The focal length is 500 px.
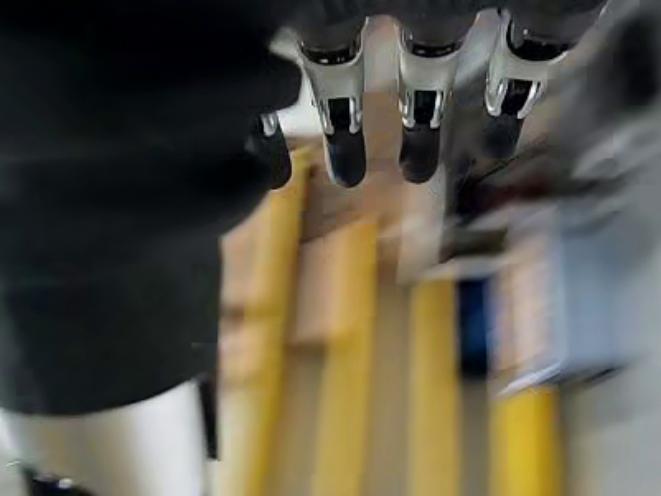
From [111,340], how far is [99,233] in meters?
0.03

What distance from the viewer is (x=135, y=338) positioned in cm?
10.2

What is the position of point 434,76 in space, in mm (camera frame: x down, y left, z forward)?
(-54, -32, 154)

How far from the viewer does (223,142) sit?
7.9 centimetres

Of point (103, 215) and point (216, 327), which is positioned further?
point (216, 327)

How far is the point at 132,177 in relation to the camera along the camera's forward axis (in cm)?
7.6

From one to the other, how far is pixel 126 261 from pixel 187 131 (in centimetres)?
2.7

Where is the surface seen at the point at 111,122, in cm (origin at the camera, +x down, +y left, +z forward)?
(-1.6, 2.8, 6.7)

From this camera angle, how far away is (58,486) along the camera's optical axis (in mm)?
137

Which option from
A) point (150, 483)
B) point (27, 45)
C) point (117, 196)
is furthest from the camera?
point (150, 483)

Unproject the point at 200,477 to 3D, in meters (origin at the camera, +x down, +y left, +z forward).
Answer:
(0.072, 0.041, 0.158)

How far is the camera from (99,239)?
0.265ft

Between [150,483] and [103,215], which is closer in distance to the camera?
[103,215]

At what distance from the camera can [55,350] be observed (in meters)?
0.10

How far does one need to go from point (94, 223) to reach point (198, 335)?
41 millimetres

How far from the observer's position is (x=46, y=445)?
12.2cm

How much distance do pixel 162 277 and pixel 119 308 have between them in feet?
0.03

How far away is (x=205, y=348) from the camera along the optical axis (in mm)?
116

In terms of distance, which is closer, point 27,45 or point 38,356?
point 27,45

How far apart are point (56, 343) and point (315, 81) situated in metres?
0.08

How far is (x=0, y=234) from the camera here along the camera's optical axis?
0.248 feet

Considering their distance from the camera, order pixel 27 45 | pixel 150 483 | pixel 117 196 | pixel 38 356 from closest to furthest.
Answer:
pixel 27 45
pixel 117 196
pixel 38 356
pixel 150 483

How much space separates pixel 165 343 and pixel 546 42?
0.11m
